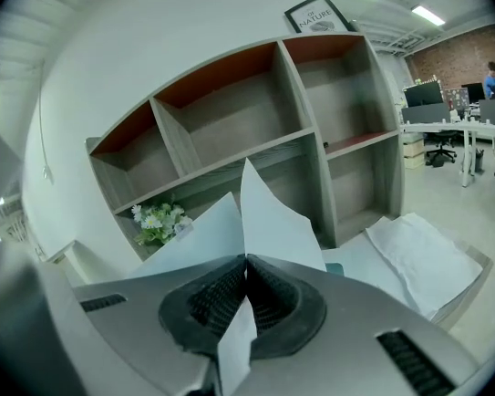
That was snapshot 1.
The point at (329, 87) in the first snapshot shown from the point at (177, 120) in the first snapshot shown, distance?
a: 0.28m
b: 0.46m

b

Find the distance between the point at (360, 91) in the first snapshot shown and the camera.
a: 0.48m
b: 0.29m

b

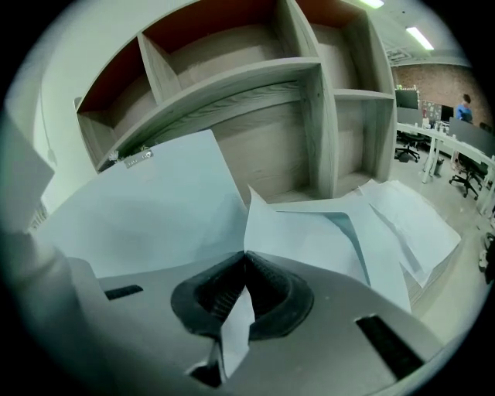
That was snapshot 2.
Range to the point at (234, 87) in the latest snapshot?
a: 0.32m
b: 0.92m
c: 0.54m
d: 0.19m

d

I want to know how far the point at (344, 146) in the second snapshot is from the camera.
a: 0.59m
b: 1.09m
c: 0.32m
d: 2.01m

c

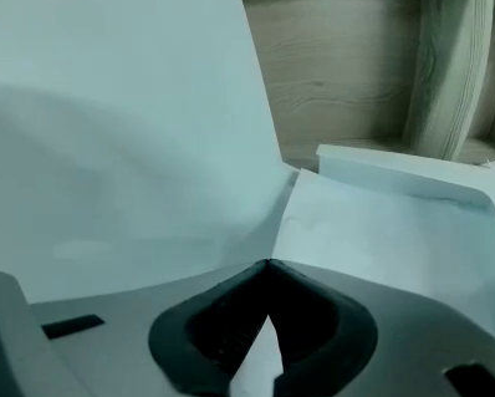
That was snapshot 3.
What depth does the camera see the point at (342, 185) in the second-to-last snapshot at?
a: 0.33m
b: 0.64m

a

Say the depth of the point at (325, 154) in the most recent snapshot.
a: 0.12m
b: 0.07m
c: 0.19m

c

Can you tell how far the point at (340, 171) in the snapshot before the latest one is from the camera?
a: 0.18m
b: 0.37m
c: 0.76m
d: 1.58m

b

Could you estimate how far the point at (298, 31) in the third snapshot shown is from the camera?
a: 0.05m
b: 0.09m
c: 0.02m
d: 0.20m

d

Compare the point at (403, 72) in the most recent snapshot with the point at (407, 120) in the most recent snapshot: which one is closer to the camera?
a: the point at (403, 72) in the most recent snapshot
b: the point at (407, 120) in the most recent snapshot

a

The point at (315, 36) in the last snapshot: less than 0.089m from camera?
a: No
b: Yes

a

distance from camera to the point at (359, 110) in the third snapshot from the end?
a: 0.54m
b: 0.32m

b

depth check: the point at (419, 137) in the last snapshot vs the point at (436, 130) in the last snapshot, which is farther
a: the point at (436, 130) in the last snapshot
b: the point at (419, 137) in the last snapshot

b

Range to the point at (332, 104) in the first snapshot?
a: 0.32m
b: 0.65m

a

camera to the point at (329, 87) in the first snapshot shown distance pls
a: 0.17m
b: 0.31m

b

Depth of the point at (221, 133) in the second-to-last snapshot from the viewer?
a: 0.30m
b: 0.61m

a

